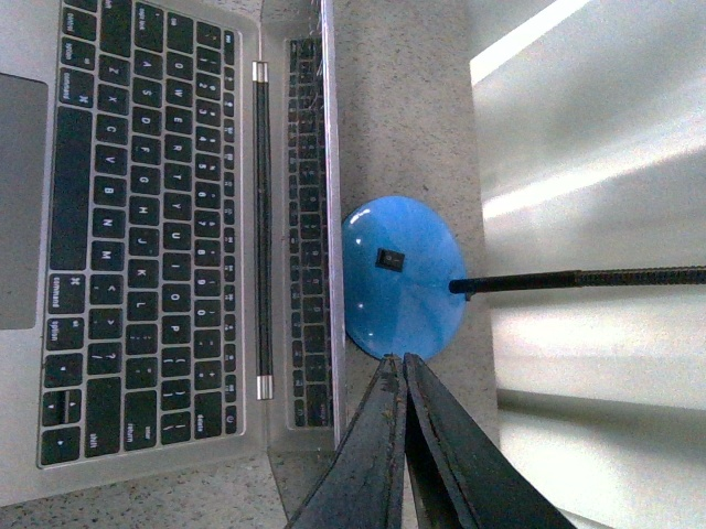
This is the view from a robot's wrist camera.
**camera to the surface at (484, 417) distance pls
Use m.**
0.412 meters or so.

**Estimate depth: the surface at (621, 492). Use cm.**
I'd say 32.0 centimeters.

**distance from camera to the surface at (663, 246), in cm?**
About 32.8 centimeters from the camera.

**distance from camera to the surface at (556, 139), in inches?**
I'd say 16.7 inches.

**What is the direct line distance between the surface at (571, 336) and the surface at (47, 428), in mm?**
Roughly 366 millimeters in a straight line.

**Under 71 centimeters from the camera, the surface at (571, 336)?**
Yep

